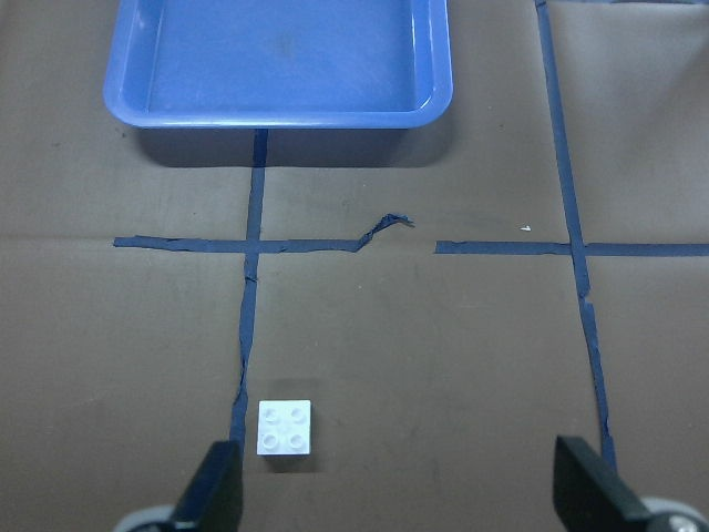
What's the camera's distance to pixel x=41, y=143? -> Roughly 40.5 centimeters.
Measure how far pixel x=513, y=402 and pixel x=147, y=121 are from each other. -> Roughly 32.3 centimeters.
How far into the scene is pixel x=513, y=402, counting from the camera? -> Roughly 34.1 centimeters.
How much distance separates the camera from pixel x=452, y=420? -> Roughly 33.7 centimeters.
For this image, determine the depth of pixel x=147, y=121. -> Roughly 37.3 centimeters.
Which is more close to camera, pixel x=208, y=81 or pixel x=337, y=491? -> Pixel x=337, y=491.
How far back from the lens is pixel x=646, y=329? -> Roughly 35.8 centimeters.
